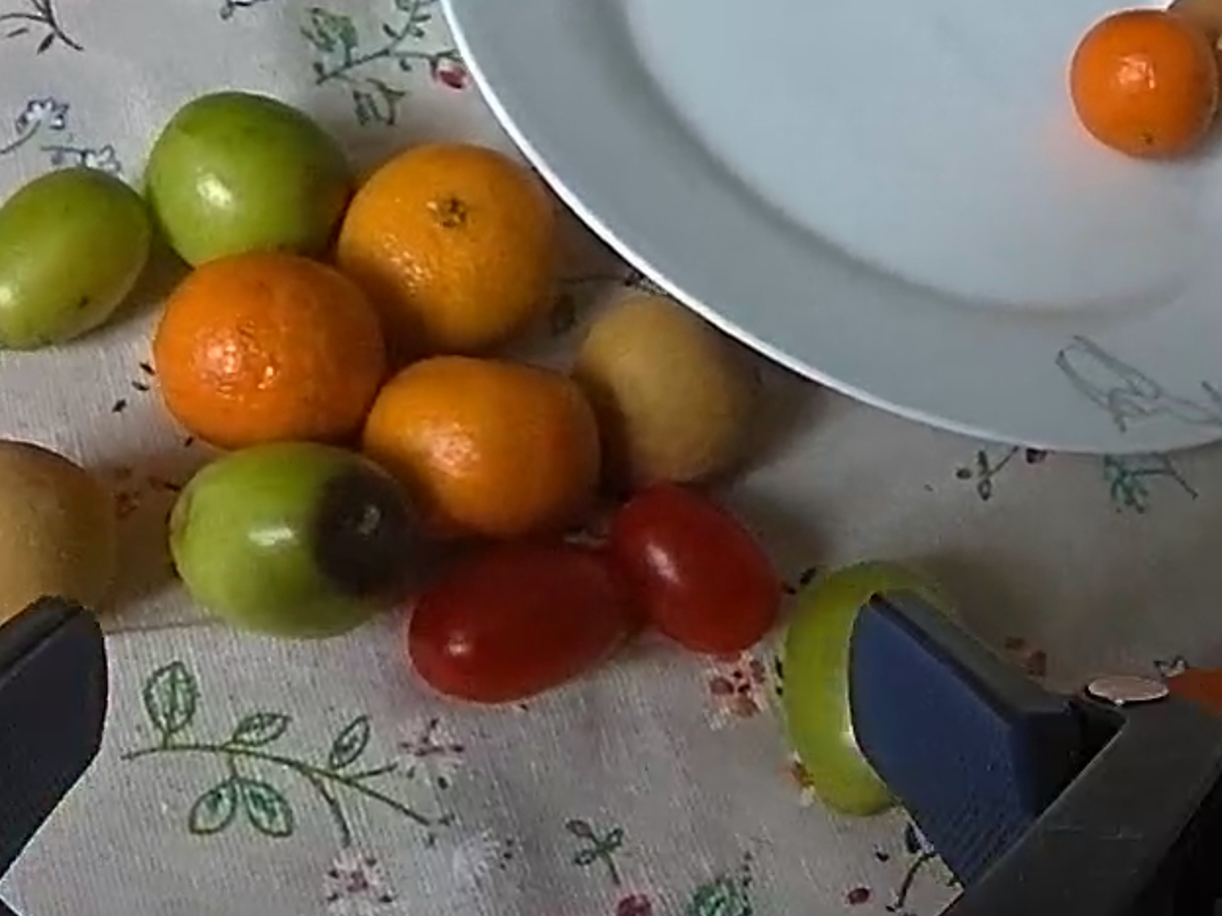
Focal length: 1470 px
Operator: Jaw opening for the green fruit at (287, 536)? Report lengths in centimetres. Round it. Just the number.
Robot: 3
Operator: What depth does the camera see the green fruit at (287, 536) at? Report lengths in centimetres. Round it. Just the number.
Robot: 18
